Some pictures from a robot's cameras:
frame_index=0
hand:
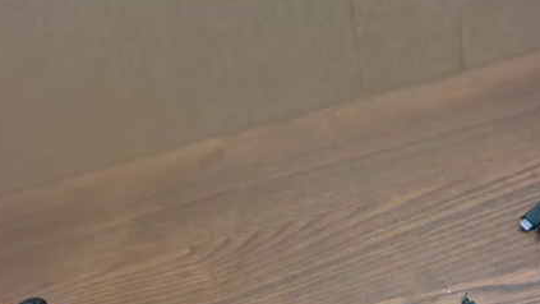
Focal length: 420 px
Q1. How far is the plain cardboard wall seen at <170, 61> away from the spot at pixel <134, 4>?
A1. approx. 85 mm

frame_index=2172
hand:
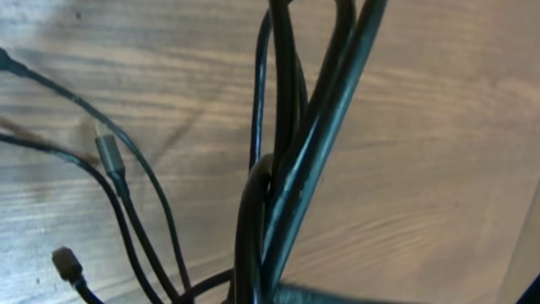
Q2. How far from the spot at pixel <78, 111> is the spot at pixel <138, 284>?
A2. approx. 138 mm

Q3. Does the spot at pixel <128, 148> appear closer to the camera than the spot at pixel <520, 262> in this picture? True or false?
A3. true

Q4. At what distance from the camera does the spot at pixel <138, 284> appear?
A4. approx. 306 mm

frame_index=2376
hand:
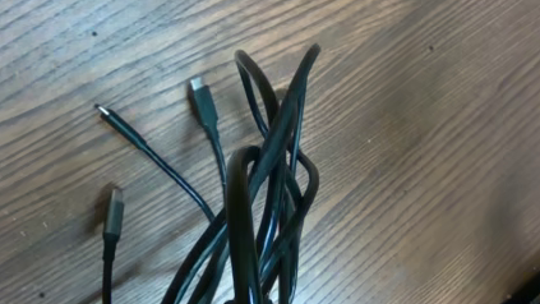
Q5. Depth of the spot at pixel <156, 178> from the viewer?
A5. approx. 263 mm

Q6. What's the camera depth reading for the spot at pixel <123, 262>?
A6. approx. 261 mm

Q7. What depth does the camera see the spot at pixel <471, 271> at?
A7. approx. 383 mm

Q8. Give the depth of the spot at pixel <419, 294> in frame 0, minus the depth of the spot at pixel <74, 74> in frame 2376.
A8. 50 mm

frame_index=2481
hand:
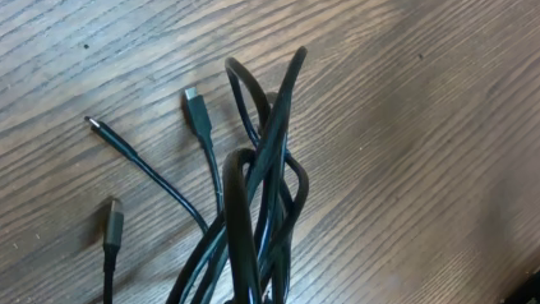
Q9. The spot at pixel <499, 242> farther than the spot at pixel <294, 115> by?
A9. approx. 99 mm

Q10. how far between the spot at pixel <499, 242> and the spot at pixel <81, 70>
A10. approx. 390 mm

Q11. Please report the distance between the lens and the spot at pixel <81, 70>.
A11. approx. 243 mm

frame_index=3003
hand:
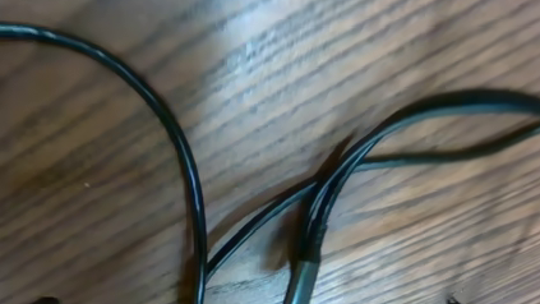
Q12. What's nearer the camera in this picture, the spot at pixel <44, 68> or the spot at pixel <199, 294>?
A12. the spot at pixel <44, 68>

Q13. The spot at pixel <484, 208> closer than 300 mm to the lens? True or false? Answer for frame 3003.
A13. true

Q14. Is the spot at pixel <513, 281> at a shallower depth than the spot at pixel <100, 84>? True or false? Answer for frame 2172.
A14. false

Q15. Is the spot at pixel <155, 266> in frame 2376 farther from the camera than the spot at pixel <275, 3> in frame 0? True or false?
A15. false

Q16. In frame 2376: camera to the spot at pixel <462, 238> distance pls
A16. approx. 373 mm

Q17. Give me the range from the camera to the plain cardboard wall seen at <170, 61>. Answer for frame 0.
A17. approx. 580 mm

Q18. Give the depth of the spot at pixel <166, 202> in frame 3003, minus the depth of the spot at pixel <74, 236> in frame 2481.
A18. -91 mm

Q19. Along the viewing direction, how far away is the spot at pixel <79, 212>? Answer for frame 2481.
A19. approx. 249 mm

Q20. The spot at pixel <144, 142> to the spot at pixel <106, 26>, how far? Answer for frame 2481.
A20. approx. 72 mm

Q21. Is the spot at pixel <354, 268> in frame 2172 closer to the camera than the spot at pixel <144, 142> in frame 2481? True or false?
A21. false

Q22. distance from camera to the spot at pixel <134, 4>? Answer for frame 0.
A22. approx. 547 mm

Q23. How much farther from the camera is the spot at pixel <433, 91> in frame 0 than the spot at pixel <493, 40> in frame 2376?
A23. 223 mm

